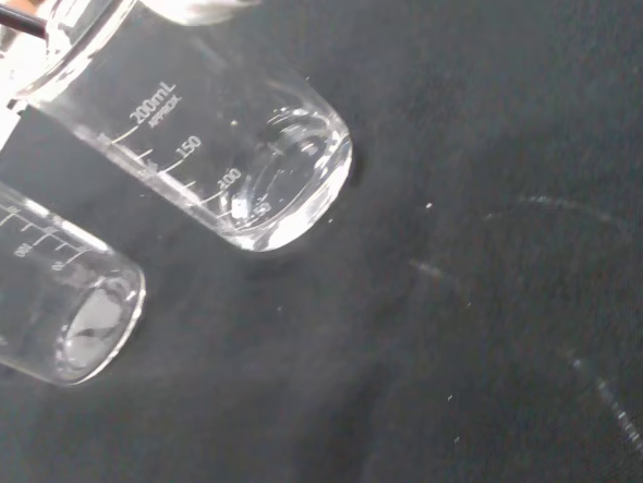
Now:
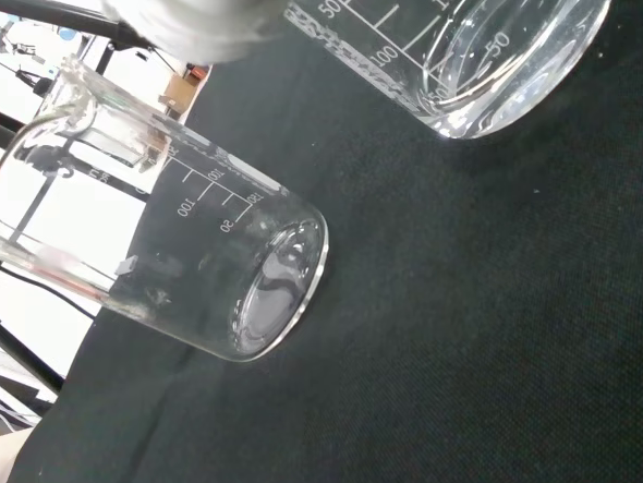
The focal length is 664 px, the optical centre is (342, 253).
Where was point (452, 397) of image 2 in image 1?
[209, 445]
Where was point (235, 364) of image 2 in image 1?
[57, 387]
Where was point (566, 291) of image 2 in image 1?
[283, 386]
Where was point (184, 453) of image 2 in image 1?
[7, 454]
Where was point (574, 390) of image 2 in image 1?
[274, 453]
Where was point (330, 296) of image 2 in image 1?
[140, 344]
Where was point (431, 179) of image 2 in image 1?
[223, 268]
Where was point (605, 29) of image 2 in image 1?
[341, 198]
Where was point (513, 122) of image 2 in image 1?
[280, 245]
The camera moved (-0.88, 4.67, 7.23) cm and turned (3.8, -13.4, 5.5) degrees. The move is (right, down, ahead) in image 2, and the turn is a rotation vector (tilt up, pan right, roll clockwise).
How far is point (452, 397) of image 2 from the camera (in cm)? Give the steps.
Same point in image 1: (209, 445)
Lens distortion: small
Without the rotation = (209, 445) rotated by (-3.8, 13.4, -5.5) degrees = (386, 495)
Shift in y = 495 - 397 = 98 px
Pixels from centre = 495 - 253 = 242 px
Depth = (focal length * move down - pixels from centre * move ahead) / shift = (664 * 4.67 - 242 * 7.23) / 98 = (3100.88 - 1749.66) / 98 = 1351.22 / 98 = 13.8 cm
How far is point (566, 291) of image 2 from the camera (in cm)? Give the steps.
Same point in image 1: (283, 386)
Lens distortion: small
Without the rotation = (283, 386) rotated by (-3.8, 13.4, -5.5) degrees = (455, 432)
Shift in y = 432 - 291 = 141 px
Pixels from centre = 432 - 253 = 179 px
Depth = (focal length * move down - pixels from centre * move ahead) / shift = (664 * 4.67 - 179 * 7.23) / 141 = (3100.88 - 1294.17) / 141 = 1806.71 / 141 = 12.8 cm
